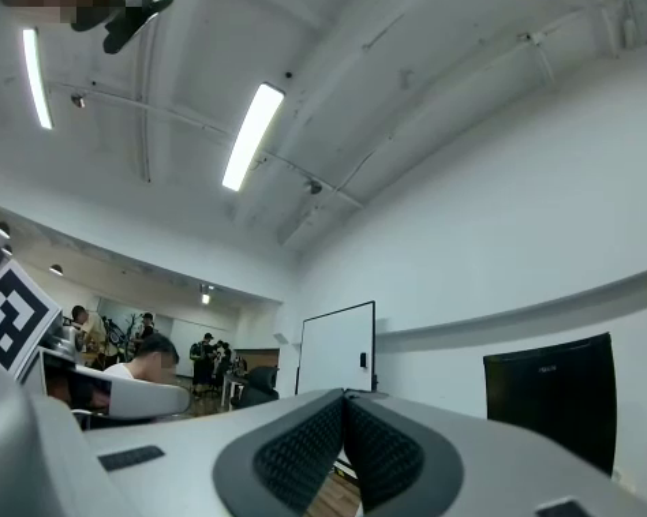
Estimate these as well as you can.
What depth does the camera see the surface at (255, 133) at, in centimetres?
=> 157.5cm
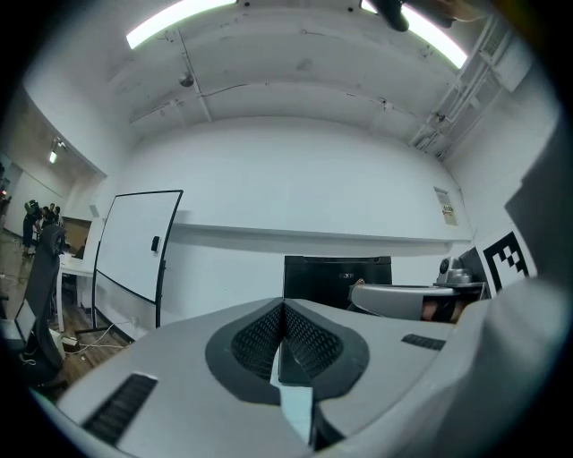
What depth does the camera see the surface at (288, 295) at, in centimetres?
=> 40.0cm
